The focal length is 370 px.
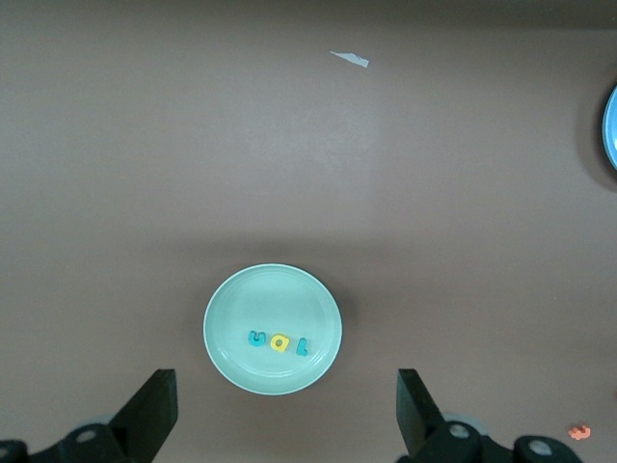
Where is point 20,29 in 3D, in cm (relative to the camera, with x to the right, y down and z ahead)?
(-38.4, -27.3, 49.2)

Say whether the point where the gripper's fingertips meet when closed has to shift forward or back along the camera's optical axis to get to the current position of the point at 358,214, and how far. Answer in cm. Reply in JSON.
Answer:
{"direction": "forward", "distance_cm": 37.7}

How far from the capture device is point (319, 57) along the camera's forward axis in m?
0.51

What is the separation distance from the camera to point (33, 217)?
0.53 m

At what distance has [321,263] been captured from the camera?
550mm

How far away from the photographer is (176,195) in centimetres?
53.0

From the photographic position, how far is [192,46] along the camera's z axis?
502mm

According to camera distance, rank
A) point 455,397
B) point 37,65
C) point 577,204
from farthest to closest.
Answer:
point 455,397
point 577,204
point 37,65

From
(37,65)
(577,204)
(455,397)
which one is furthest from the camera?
(455,397)

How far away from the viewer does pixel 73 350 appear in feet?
1.83

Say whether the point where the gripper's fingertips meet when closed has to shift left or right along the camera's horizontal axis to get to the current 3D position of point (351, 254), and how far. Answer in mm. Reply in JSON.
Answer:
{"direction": "right", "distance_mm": 69}

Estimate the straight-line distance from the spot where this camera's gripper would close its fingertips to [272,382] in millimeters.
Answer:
423

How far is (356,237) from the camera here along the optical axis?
546 millimetres

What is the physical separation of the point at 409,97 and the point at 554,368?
0.48m

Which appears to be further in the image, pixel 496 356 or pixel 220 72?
pixel 496 356

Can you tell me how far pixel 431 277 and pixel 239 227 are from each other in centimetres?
29.3

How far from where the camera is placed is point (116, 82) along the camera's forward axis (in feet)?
1.66

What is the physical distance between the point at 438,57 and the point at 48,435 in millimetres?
810

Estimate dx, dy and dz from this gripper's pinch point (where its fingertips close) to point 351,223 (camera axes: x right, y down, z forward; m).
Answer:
(0.068, -0.080, 0.379)

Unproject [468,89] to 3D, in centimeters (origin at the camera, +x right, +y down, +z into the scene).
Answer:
(22.0, -20.5, 52.1)

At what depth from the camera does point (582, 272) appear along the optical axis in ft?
1.85

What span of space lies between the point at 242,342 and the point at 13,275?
347 millimetres

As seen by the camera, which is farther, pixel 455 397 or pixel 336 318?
pixel 455 397

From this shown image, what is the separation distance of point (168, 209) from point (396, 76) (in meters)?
0.37

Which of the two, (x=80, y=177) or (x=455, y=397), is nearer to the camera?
(x=80, y=177)

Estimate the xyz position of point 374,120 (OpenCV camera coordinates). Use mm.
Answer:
(88, -162, 523)

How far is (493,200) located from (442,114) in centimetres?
14.5
